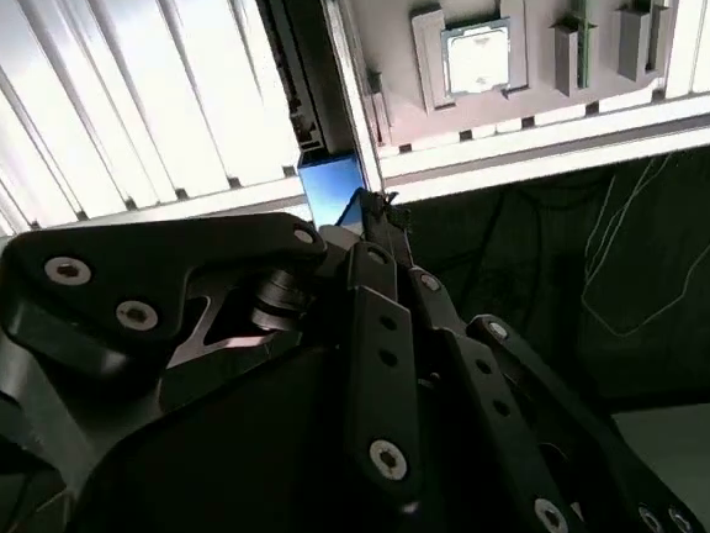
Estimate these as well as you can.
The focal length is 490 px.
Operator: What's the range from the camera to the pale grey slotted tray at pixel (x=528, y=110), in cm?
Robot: 30.1 cm.
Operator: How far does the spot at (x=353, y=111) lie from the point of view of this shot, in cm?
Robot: 15.7 cm.
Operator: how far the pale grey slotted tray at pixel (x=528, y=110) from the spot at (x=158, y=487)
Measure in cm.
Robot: 30.3 cm.
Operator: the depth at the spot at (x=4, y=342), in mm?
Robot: 70 mm.
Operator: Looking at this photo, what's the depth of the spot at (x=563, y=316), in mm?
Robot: 1441 mm.
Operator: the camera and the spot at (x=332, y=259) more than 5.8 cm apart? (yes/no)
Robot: Yes.
